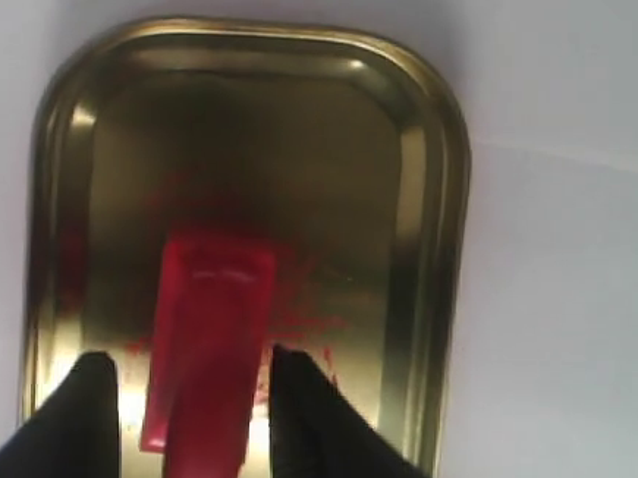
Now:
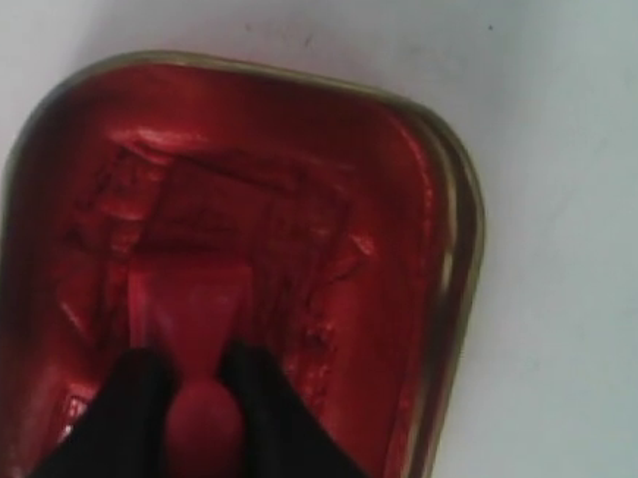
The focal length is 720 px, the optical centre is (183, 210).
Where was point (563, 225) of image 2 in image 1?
out of view
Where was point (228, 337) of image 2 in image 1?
moved
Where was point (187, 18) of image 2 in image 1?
out of view
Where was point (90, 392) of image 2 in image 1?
moved
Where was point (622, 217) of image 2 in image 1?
out of view
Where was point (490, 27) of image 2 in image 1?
out of view
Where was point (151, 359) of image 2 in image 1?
on the gripper
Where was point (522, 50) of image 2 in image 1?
out of view
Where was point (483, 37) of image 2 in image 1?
out of view
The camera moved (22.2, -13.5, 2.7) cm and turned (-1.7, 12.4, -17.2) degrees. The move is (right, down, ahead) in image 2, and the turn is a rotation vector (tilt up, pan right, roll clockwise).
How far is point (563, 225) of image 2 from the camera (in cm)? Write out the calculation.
Match in image 1: out of view, so can't triangulate
Depth by eye ~ 14.3 cm
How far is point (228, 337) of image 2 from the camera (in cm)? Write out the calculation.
Match in image 1: it moved, so can't triangulate
Depth by eye ~ 10.7 cm
